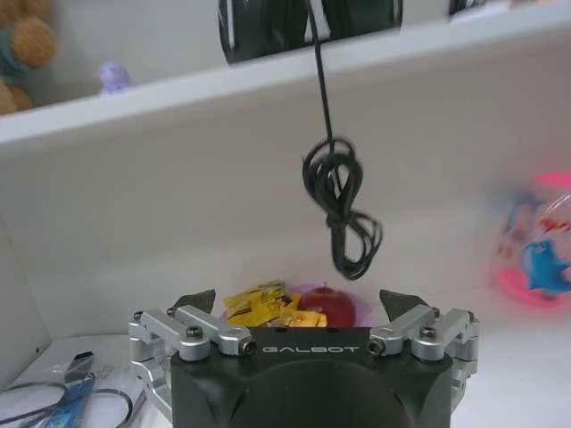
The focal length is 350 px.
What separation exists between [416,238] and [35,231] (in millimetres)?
589

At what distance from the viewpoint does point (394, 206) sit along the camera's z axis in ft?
1.675

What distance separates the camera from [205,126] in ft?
1.608

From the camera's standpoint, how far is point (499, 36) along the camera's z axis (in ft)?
0.791

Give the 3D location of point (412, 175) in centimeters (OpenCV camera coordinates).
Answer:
(18.7, -6.0, 49.8)

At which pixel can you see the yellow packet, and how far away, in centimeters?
[258,302], 45.9 centimeters

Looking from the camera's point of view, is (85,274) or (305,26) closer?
(305,26)

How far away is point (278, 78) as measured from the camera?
0.251m

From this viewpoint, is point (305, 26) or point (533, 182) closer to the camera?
point (305, 26)

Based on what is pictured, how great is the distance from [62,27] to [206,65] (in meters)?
0.201

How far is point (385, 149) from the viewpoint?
1.608ft

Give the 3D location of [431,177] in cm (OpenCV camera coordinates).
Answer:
(21.5, -5.6, 49.8)

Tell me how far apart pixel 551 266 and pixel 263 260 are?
1.241ft

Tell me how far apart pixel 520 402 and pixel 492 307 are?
17.0 centimetres

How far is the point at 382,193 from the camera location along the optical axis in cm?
50.6

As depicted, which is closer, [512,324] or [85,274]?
[512,324]

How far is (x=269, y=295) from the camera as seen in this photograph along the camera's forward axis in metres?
0.466

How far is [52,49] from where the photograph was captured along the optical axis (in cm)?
39.5
